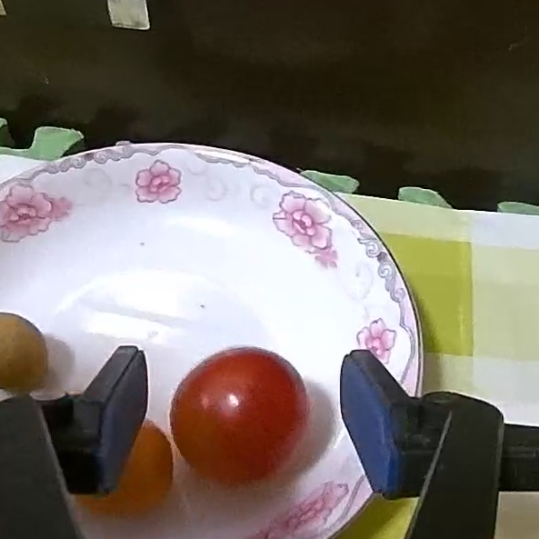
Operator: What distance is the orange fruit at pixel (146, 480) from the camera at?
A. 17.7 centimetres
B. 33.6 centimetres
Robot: A.
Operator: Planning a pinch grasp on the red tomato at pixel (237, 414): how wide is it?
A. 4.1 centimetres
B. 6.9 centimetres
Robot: A.
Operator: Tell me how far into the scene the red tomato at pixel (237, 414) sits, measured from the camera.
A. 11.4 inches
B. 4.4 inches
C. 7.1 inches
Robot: C.
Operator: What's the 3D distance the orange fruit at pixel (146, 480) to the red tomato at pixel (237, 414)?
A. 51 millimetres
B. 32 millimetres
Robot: B.
